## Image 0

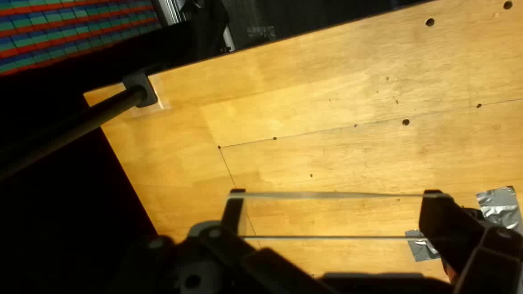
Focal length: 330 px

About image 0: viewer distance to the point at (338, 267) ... 24.5in.
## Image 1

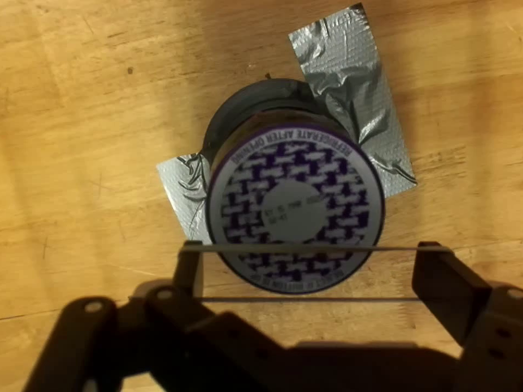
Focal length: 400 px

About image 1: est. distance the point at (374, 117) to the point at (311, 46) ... 2.5in.
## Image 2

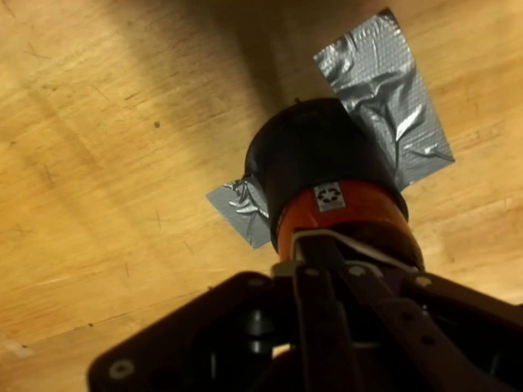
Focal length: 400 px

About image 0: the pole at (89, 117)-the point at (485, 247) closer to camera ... The point at (485, 247).
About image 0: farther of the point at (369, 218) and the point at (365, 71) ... The point at (369, 218).
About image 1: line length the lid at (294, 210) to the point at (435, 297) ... 2.3in.
